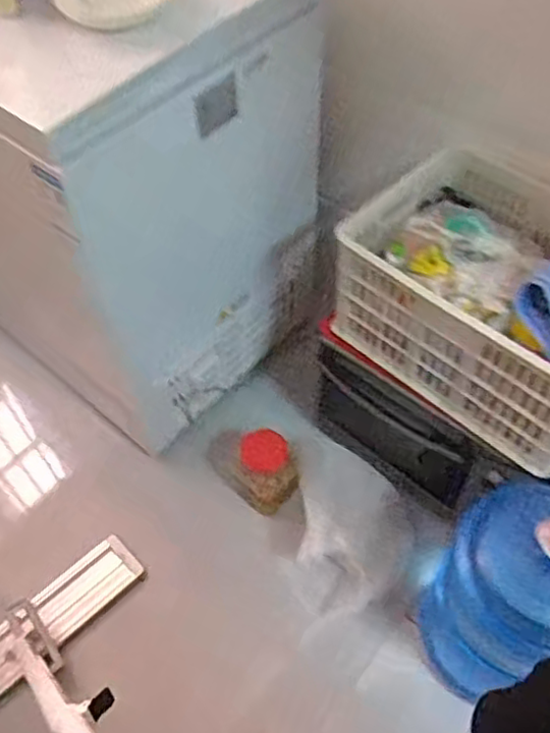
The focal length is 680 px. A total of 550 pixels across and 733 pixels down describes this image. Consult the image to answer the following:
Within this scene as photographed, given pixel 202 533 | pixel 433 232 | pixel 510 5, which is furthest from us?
pixel 202 533

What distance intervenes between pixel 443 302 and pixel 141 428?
0.705 metres

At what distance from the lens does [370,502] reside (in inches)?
49.42

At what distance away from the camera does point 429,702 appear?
115.4cm

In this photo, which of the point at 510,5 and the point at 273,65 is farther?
the point at 273,65

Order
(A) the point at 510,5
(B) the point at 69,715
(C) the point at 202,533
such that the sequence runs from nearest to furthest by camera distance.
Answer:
1. (B) the point at 69,715
2. (A) the point at 510,5
3. (C) the point at 202,533

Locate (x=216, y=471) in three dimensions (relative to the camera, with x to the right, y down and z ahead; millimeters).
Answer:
(-124, 223, 1419)

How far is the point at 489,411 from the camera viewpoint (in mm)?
1052

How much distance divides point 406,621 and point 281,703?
10.40 inches

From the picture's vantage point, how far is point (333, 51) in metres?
1.075

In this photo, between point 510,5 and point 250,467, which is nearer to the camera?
point 510,5

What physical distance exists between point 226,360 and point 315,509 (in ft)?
1.182

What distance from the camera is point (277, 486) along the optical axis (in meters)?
1.339

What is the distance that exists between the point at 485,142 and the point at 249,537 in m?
0.824

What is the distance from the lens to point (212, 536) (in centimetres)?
132.0

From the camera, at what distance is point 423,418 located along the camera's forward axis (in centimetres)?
114.9

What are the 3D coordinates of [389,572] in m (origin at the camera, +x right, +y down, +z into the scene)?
(0.206, 0.372, 1.220)

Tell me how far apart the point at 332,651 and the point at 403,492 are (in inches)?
12.37

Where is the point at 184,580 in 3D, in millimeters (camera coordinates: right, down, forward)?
(-172, 408, 1271)

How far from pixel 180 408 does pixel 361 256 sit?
0.564 meters

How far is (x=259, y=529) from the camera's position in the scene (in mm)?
1328

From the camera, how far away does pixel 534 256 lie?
40.06 inches

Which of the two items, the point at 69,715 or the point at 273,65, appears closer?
the point at 69,715
